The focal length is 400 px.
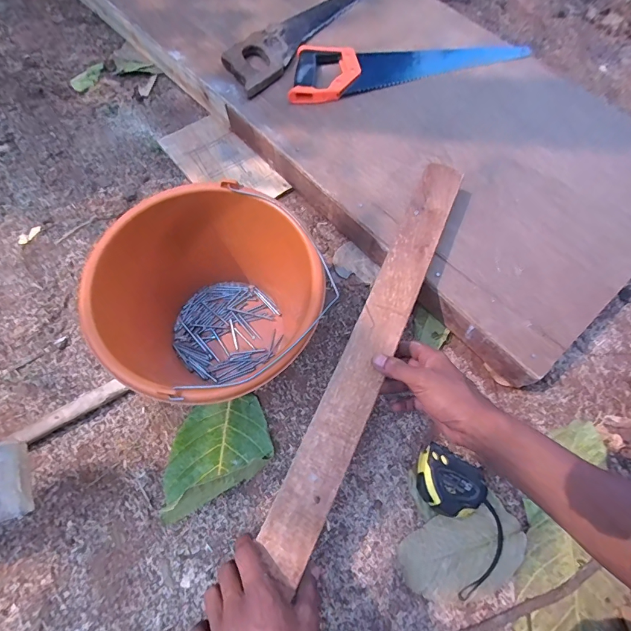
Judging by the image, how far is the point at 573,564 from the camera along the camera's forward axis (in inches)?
18.21

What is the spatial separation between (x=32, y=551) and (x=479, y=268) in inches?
25.76

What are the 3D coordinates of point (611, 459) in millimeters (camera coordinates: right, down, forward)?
(396, 193, 533)

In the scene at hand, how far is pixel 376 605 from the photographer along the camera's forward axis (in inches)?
17.90

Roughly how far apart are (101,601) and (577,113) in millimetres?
983

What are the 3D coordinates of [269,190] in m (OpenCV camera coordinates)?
(-0.077, -0.211, 0.673)

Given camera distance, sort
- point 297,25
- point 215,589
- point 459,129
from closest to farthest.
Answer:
1. point 215,589
2. point 459,129
3. point 297,25

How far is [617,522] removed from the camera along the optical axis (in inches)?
13.35

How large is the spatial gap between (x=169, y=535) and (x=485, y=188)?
637 mm

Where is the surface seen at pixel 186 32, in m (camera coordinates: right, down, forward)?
(-0.242, -0.528, 0.743)

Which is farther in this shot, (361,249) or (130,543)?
(361,249)

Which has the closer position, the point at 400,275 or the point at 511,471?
the point at 511,471

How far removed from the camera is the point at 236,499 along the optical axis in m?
0.49

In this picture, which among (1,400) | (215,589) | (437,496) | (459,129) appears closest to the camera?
(215,589)

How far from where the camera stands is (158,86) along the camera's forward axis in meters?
0.79

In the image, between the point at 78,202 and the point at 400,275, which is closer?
the point at 400,275

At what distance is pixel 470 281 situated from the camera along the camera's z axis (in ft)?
1.77

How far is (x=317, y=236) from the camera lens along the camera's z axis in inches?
25.64

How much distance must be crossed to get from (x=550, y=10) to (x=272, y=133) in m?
0.82

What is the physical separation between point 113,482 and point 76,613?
0.443 ft

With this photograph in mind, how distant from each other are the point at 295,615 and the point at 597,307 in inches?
20.25

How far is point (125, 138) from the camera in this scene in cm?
72.7

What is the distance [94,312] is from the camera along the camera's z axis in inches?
16.15
